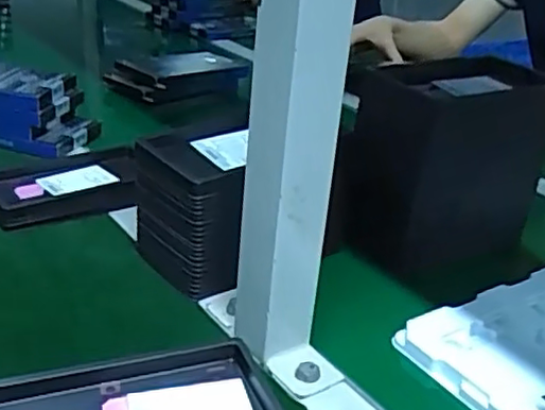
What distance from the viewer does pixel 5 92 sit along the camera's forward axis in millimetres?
751

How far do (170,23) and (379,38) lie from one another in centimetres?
47.1

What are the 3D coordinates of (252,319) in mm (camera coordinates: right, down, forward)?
(-15, 85, 513)

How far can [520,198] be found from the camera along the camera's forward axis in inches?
25.26

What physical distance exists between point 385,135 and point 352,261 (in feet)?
0.379

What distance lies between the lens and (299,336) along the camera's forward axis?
48.2 centimetres

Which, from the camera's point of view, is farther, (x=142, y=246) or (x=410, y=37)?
(x=410, y=37)

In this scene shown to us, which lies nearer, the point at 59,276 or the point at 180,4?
the point at 59,276

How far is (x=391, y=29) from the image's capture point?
120.1cm

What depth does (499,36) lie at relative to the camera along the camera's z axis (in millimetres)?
1378

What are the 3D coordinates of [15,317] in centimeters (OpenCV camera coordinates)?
(-18.6, 8.1, 49.5)

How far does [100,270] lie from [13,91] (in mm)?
296

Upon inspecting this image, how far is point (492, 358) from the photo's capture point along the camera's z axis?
50.8 centimetres

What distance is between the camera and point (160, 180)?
1.764ft

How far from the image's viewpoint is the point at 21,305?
1.669 feet

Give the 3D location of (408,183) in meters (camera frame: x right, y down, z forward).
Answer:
(0.115, -0.018, 0.585)

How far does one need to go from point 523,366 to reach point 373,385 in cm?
11.0

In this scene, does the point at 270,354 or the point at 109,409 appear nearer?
the point at 109,409

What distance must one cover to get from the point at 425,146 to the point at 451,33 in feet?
2.738

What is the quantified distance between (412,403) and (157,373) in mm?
198

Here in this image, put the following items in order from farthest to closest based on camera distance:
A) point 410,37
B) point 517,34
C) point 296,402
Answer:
point 517,34, point 410,37, point 296,402

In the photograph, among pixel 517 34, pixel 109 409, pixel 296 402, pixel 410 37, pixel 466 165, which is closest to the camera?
pixel 109 409

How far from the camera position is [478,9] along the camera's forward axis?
4.403 feet
